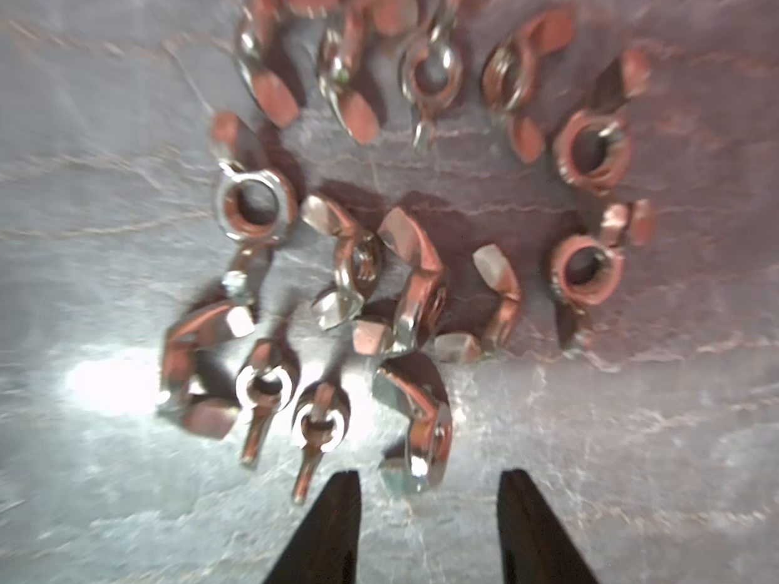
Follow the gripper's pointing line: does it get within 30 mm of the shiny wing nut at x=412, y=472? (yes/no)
Yes.

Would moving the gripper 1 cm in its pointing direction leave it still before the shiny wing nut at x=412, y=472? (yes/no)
Yes.

